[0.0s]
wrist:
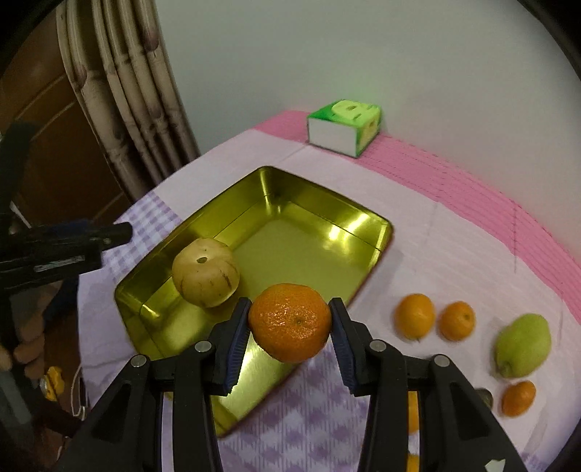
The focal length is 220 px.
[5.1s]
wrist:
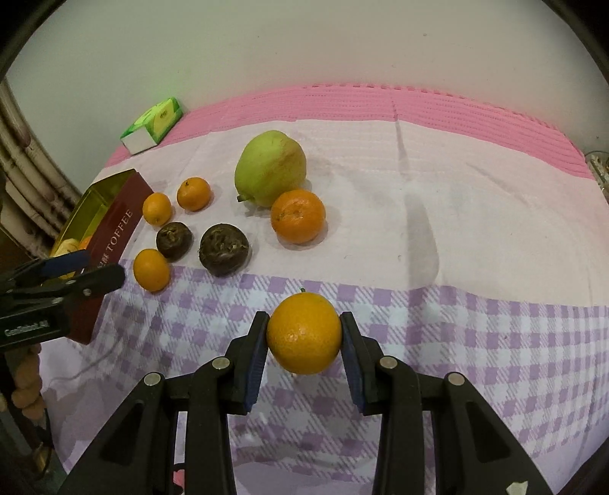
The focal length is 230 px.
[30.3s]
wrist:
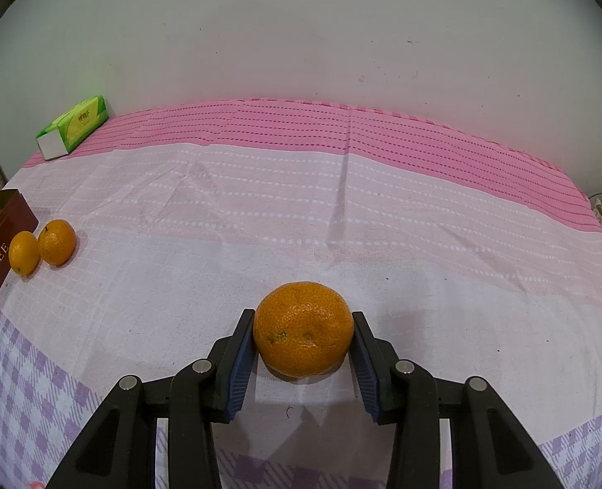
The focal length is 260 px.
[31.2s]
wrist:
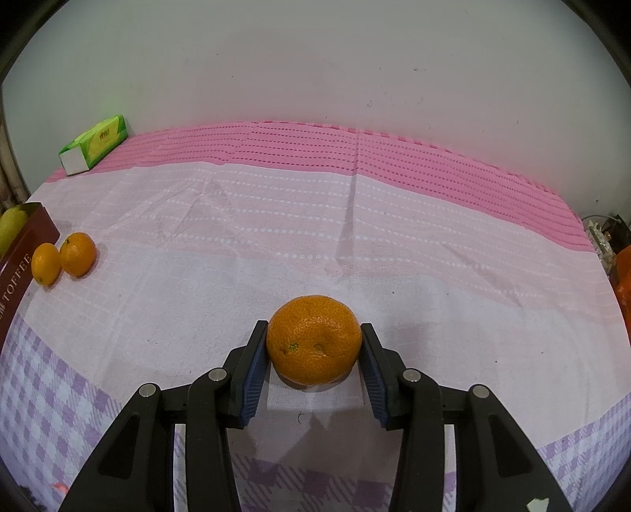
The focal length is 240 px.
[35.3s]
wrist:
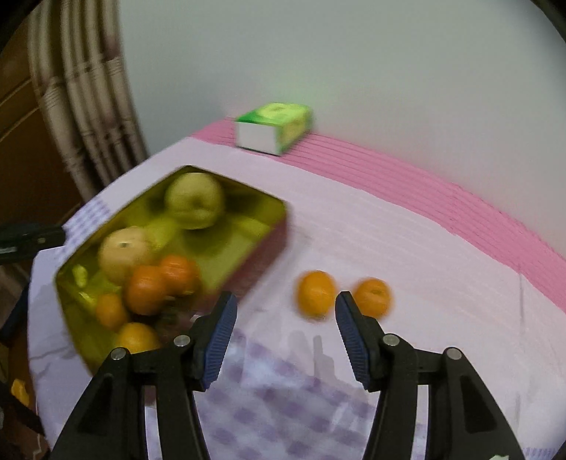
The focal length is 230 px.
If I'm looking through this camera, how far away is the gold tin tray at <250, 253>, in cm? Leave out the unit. 17.6
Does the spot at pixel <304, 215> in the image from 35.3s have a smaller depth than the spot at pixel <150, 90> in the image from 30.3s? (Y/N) Y.
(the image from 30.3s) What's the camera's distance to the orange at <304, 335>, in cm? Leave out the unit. 9.2
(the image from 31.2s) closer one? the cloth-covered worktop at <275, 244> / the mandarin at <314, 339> mandarin
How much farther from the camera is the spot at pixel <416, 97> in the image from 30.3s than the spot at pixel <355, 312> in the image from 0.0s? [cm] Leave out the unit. 10.1
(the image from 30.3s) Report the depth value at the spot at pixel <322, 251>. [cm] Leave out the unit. 15.4
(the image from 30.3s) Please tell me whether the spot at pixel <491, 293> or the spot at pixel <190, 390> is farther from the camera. spot at pixel <491, 293>
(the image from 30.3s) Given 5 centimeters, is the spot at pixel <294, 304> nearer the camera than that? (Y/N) N.
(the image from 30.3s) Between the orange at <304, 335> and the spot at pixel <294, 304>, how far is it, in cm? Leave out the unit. 1.3
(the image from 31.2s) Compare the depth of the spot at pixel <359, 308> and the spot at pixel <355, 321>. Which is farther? spot at pixel <359, 308>
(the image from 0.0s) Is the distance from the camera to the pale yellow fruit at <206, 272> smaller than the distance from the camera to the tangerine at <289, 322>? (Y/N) N.
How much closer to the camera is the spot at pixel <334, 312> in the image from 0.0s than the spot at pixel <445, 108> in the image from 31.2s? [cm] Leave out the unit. 16.3
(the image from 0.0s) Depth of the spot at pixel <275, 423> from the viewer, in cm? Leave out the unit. 14.0
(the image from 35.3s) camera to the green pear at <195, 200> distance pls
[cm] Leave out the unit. 23.4
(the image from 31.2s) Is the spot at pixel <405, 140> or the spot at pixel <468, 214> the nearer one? spot at pixel <468, 214>
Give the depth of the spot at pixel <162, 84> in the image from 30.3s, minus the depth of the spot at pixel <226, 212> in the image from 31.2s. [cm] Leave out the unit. 13.2
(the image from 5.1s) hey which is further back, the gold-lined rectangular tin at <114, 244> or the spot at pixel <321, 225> gold-lined rectangular tin at <114, 244>
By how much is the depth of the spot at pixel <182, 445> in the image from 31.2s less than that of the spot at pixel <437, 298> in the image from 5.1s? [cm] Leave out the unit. 5.2
